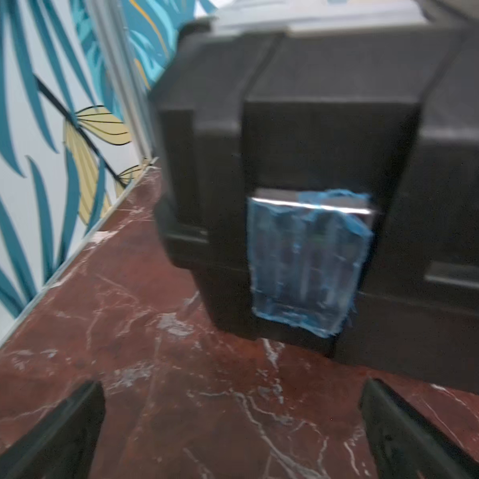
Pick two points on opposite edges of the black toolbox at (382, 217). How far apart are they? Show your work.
True size ≈ 17.0 cm
Opposite edges: (382, 27), (382, 369)
Apparent size = 369 − 27 = 342 px
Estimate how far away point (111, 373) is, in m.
0.202
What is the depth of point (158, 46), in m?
0.387
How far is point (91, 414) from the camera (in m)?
0.087
